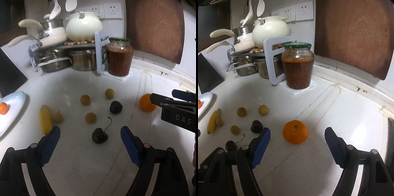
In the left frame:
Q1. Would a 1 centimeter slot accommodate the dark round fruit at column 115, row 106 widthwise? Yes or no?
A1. No.

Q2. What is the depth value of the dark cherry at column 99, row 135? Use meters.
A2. 0.153 meters.

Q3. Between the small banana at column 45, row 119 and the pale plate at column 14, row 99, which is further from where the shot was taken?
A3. The pale plate.

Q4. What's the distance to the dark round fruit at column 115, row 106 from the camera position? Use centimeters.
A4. 19.9 centimeters.

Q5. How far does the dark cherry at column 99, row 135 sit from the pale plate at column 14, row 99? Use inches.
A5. 13.6 inches.

